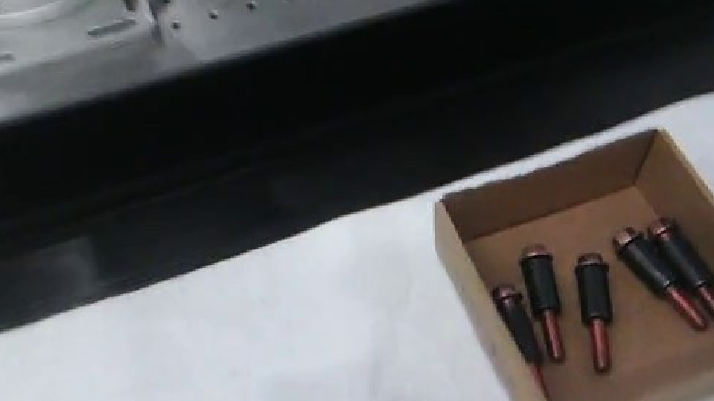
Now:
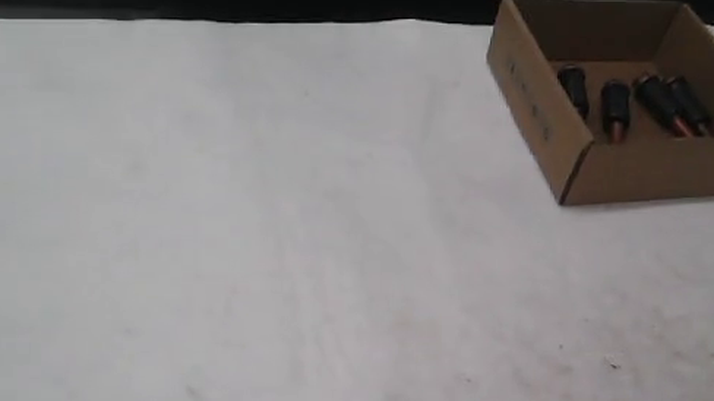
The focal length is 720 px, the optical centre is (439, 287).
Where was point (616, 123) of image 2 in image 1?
[597, 321]
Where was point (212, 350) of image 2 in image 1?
out of view
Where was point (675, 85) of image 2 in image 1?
[666, 236]
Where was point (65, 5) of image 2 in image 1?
out of view
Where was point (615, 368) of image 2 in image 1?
out of view
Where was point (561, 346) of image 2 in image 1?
out of view
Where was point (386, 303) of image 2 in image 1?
out of view
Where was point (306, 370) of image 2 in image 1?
out of view
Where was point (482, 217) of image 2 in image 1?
out of view
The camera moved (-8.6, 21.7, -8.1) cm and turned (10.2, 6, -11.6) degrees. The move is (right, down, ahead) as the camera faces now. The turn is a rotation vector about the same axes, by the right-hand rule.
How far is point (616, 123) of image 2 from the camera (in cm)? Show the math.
Match in image 1: (597, 321)
Lens distortion: small
Corrected for the turn = (597, 321) rotated by (-10.2, -6, 11.6) degrees = (500, 474)
Parallax in y = 474 - 123 = 351 px
Pixels from centre = 474 - 287 = 187 px
Depth = (focal length * move down - pixels from centre * move ahead) / parallax = (720 * 21.7 - 187 * (-8.1)) / 351 = (15624 - (-1514.7)) / 351 = 17138.7 / 351 = 48.8 cm
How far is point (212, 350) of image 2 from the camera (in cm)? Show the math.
Match in image 1: out of view, so can't triangulate
Depth ≈ 34.0 cm
